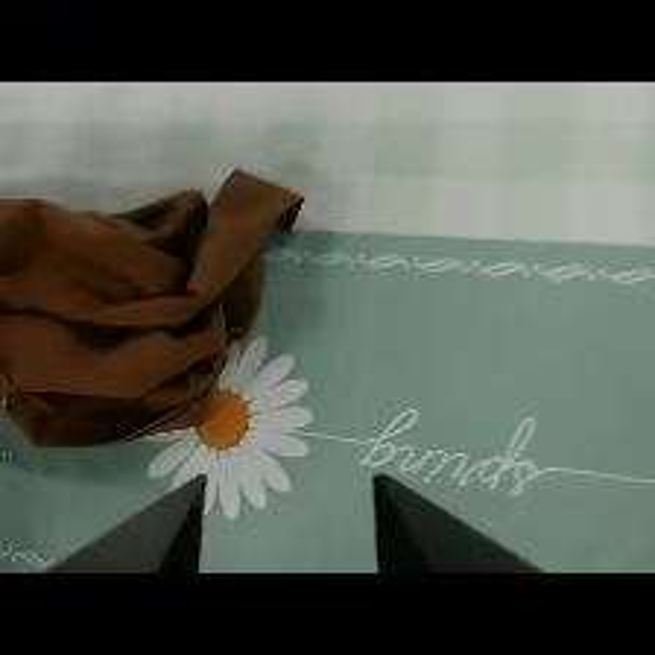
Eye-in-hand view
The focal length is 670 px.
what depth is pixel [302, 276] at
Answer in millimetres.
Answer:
441
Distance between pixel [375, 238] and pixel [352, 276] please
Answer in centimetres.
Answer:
2.9
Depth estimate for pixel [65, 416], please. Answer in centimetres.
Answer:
42.9
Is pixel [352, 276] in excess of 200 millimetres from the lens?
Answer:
Yes
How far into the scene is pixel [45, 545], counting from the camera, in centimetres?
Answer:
45.2
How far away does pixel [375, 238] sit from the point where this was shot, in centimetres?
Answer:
43.3
